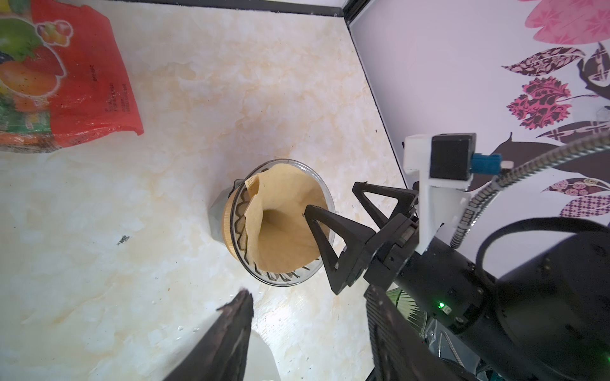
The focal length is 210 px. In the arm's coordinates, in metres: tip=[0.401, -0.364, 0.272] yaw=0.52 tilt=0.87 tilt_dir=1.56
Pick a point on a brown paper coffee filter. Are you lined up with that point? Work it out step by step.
Brown paper coffee filter: pixel (282, 189)
Where the gripper would land if lowered straight down: (214, 260)
Offset right in the picture ≈ 0.039 m
Offset up in the picture ≈ 0.074 m
Picture right, in the arm's axes = (cos(yaw), sin(yaw)) = (cos(0.52), sin(0.52)) = (0.868, 0.497)
Picture up, in the arm's axes = (-sin(yaw), cos(yaw)) = (-0.497, 0.868)
Move = offset right × picture right + offset up × picture up = 0.039 × (0.868, 0.497) + 0.074 × (-0.497, 0.868) = (-0.003, 0.084) m
Goal = tip + move = (0.401, -0.364) + (-0.003, 0.084) = (0.398, -0.280) m
Distance to move = √((-0.003)² + 0.084²) = 0.084 m
Lined up (within 0.02 m)? 0.084 ≥ 0.02, so no
